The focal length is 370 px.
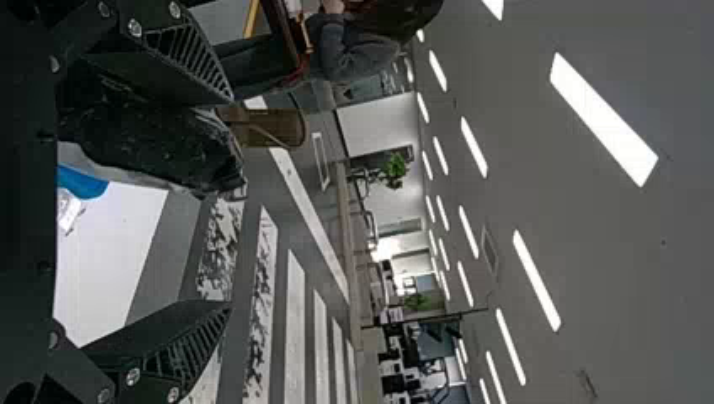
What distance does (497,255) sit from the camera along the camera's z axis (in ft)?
19.782

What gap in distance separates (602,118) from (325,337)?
3.864 meters

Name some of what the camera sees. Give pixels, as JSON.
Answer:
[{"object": "packet", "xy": [160, 152]}]

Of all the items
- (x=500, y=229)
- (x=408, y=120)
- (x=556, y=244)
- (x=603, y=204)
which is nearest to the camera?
(x=603, y=204)

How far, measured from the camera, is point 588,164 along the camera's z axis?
2806 mm

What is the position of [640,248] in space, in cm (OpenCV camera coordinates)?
(183.9, 31.8, 239.7)

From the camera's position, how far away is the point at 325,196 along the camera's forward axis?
7288 mm

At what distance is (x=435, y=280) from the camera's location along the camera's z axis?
11192mm

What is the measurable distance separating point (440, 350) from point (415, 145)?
6.077 m

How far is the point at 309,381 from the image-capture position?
369.6 centimetres

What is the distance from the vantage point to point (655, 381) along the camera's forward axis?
8.329ft

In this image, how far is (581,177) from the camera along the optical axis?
296.4 cm

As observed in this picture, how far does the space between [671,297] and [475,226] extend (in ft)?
16.704

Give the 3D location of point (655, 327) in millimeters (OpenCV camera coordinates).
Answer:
(1953, 849, 2415)

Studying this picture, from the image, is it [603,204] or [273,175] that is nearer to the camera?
[603,204]

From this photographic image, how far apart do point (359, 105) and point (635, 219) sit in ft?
30.041

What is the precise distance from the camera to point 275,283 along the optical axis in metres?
3.342
